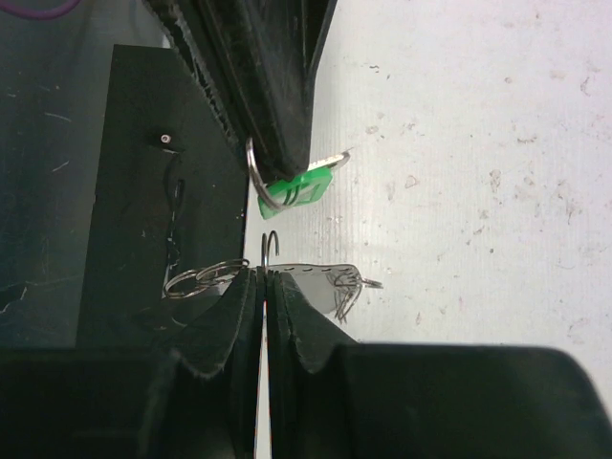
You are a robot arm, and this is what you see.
closest to lens, the spot at pixel (x=255, y=38) or the spot at pixel (x=578, y=96): The spot at pixel (x=255, y=38)
more distant of the spot at pixel (x=568, y=126) / the spot at pixel (x=79, y=296): The spot at pixel (x=568, y=126)
the spot at pixel (x=404, y=204) depth from viewpoint: 381 millimetres
direct distance the spot at pixel (x=568, y=126)–the spot at pixel (x=404, y=204): 181 millimetres
line length the spot at pixel (x=587, y=234) to the spot at pixel (x=79, y=296): 456 millimetres
